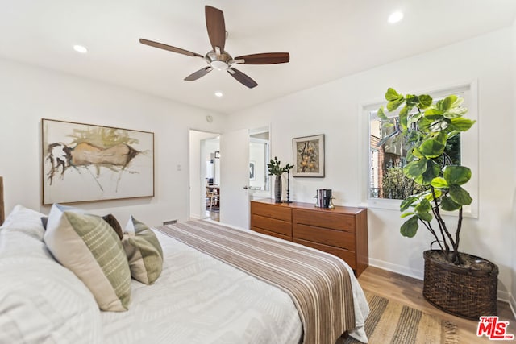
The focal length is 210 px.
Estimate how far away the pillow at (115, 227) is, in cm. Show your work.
Endpoints: (104, 215), (123, 237)
Real span ≈ 17.3 cm
Span in the image = √((123 - 104)² + (237 - 215)²) = 29 px
Distance from the camera = focal length · real span / span in the image = 210 · 17.3 / 29 = 125.3 cm
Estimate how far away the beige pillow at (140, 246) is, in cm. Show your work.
Endpoints: (131, 215), (150, 285)
Real span ≈ 41.0 cm
Span in the image = √((150 - 131)² + (285 - 215)²) = 73 px
Distance from the camera = focal length · real span / span in the image = 210 · 41.0 / 73 = 117.9 cm
